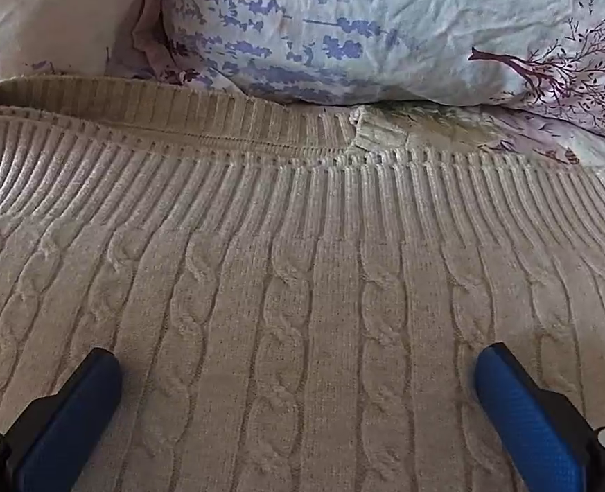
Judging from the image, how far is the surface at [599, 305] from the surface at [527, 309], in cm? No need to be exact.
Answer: 3 cm
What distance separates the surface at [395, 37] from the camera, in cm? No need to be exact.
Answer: 16 cm
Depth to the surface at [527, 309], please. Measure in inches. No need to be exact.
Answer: 5 in
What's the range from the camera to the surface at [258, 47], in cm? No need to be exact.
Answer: 17 cm
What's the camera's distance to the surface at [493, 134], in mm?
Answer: 198 mm
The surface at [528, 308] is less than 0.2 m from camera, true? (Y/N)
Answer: Y
